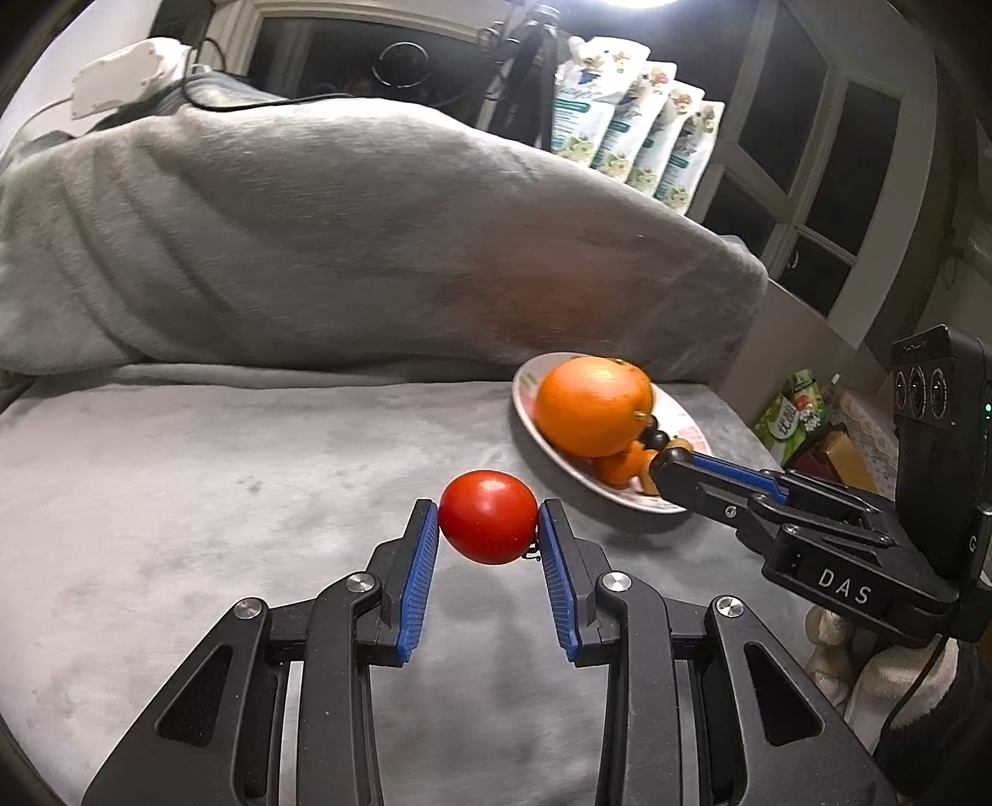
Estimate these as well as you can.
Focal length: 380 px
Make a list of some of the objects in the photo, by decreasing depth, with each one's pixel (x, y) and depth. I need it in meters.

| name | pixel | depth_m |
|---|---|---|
| green snack package | [794, 415] | 0.609 |
| white pouch | [650, 163] | 0.420 |
| white pouch | [692, 150] | 0.413 |
| white pouch | [632, 120] | 0.370 |
| white plate | [672, 418] | 0.328 |
| large orange fruit | [586, 407] | 0.216 |
| gray blanket | [397, 240] | 0.214 |

